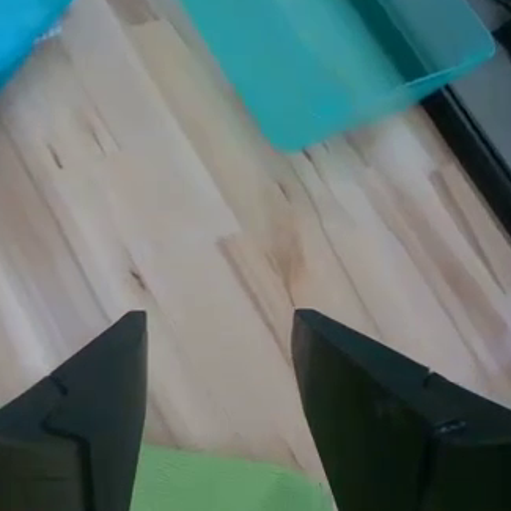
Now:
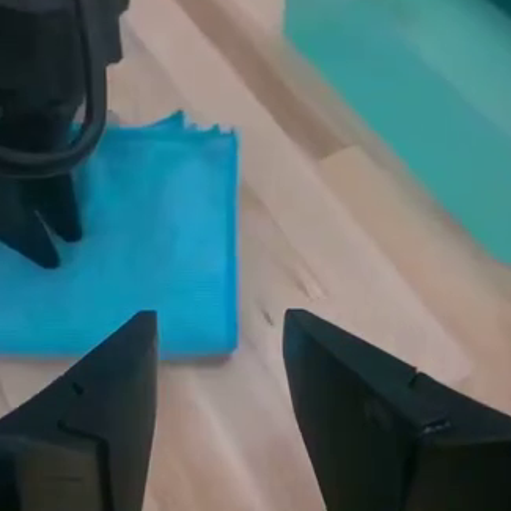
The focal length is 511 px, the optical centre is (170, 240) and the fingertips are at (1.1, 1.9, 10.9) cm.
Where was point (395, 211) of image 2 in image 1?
[193, 86]
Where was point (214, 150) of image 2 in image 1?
out of view
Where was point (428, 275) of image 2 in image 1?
[212, 147]
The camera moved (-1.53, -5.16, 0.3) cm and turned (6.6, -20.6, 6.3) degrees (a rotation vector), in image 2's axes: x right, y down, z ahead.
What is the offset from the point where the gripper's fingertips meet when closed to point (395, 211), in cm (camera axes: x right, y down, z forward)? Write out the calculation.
Same point in image 1: (193, 86)
Lens distortion: small
Without the rotation = (193, 86) rotated by (-6.6, 20.6, -6.3) degrees = (369, 127)
Disparity in y = 127 − 211 = -84 px
Pixels from centre = 127 − 240 = -113 px
Depth = (focal length × move down − pixels from centre × move ahead) ÷ disparity = (511 × (-5.16) − (-113) × 0.3) ÷ (-84) = (-2636.76 − (-33.9)) ÷ (-84) = -2602.86 ÷ (-84) = 31.0 cm
Right of the camera = (x − centre x) × depth ÷ focal length = (395 − 170) × 31.0 ÷ 511 = 13.6 cm
Down from the camera = (y − centre y) × depth ÷ focal length = (211 − 240) × 31.0 ÷ 511 = -1.8 cm
From the fingertips = (right, down, depth) − fingertips = (13.6, -1.8, 31.0) − (1.1, 1.9, 10.9) = (12.5, -3.7, 20.1) cm
Between the fingers? no
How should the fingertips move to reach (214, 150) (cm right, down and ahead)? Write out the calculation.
Same point in image 1: out of view, so can't triangulate
Depth ≈ 32.4 cm
Right of the camera = (x − centre x) × depth ÷ focal length = (214 − 170) × 32.4 ÷ 511 = 2.8 cm
Down from the camera = (y − centre y) × depth ÷ focal length = (150 − 240) × 32.4 ÷ 511 = -5.7 cm
From the fingertips = (right, down, depth) − fingertips = (2.8, -5.7, 32.4) − (1.1, 1.9, 10.9) = (1.7, -7.6, 21.5) cm
Between the fingers? no
